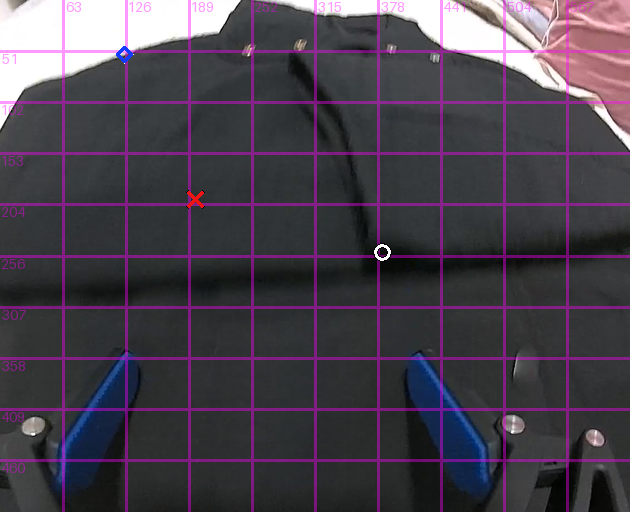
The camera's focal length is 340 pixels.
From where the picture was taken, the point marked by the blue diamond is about 24cm away.
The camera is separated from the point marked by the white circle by 14cm.
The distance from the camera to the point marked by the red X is 15cm.
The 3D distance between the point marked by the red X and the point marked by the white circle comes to 9cm.
